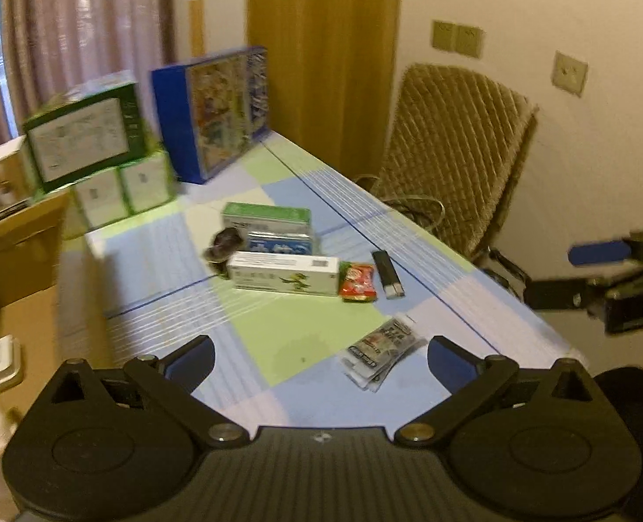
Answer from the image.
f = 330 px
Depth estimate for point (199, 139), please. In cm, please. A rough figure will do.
The camera is 52 cm from point (199, 139).
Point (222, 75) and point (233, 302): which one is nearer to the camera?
The nearer one is point (233, 302).
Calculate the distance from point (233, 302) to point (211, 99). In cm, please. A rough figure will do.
That's roughly 38 cm.
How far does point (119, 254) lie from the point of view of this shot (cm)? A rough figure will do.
That's 43 cm.
